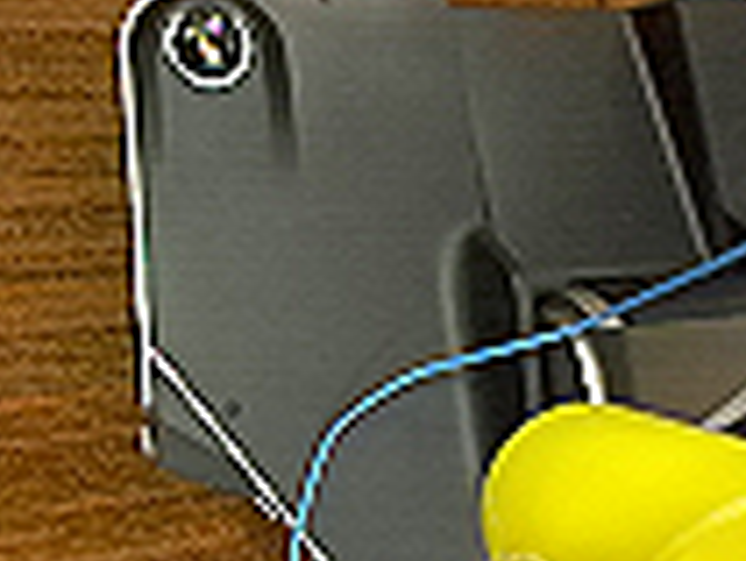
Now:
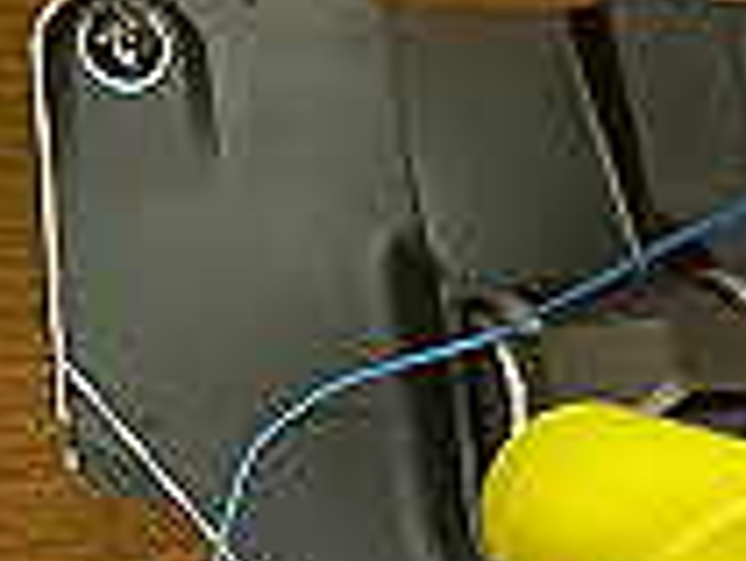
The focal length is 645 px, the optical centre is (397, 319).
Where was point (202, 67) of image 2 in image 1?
[280, 66]
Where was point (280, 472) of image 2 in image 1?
[356, 457]
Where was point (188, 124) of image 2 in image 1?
[267, 121]
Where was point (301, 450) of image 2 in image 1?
[376, 438]
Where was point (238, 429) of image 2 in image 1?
[315, 416]
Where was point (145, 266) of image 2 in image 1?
[227, 257]
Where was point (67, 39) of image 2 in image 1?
[152, 35]
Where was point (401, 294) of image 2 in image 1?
[472, 289]
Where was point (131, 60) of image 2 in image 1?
[214, 57]
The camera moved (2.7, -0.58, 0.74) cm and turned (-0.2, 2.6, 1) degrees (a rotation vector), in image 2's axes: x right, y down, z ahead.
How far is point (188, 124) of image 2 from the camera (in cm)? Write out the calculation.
Match in image 1: (267, 121)
Lens distortion: small
Corrected for the turn = (267, 121) rotated by (0.2, -2.6, -1) degrees = (233, 119)
Shift in x = 233 - 188 = 45 px
Pixels from centre = 233 - 397 = -164 px
Depth = (focal length * move right - pixels from centre * move ahead) / shift = (645 * 2.7 - (-164) * 0.74) / 45 = (1741.5 - (-121.36)) / 45 = 1862.86 / 45 = 41.4 cm
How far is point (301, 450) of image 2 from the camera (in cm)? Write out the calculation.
Match in image 1: (376, 438)
Lens distortion: small
Corrected for the turn = (376, 438) rotated by (0.2, -2.6, -1) degrees = (349, 437)
Shift in x = 349 - 301 = 48 px
Pixels from centre = 349 - 397 = -48 px
Depth = (focal length * move right - pixels from centre * move ahead) / shift = (645 * 2.7 - (-48) * 0.74) / 48 = (1741.5 - (-35.52)) / 48 = 1777.02 / 48 = 37.0 cm
